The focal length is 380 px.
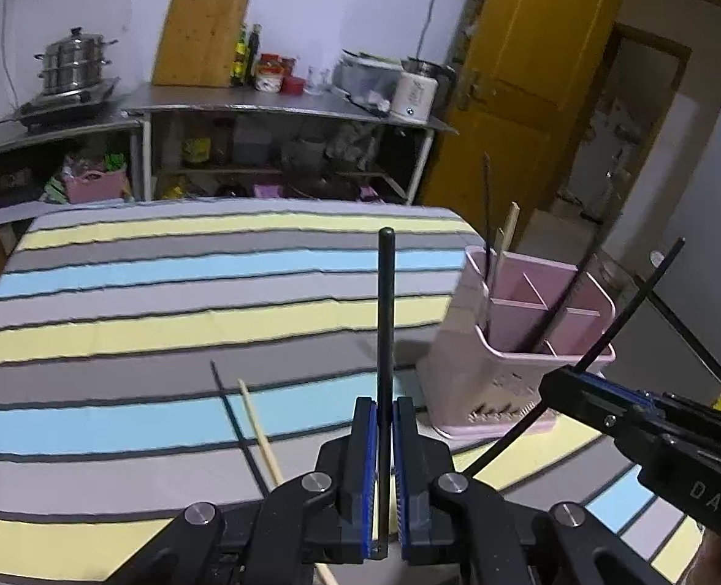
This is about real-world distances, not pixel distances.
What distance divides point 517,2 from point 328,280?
1.500 metres

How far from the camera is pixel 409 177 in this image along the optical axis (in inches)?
60.15

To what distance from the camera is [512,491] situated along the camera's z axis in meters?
0.278

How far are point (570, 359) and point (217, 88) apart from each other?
1419mm

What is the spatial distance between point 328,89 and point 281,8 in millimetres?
435

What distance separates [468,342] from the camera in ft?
0.926

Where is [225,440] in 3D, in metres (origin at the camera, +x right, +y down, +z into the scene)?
(-0.109, 0.116, 0.270)

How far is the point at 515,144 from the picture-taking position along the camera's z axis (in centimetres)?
162.2

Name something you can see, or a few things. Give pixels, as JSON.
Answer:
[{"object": "black chopstick", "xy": [385, 323]}]

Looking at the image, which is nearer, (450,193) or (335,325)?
(335,325)

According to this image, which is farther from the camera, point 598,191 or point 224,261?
point 598,191

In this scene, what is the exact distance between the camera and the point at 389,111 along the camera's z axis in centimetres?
128.4

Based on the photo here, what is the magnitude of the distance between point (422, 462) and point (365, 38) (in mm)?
1739

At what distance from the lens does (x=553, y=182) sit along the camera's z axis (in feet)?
9.692

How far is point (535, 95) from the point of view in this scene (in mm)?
1455

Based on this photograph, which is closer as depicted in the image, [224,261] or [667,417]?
[667,417]

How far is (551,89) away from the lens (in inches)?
57.49

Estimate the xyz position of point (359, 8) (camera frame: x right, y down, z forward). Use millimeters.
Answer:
(-28, -1220, 1279)
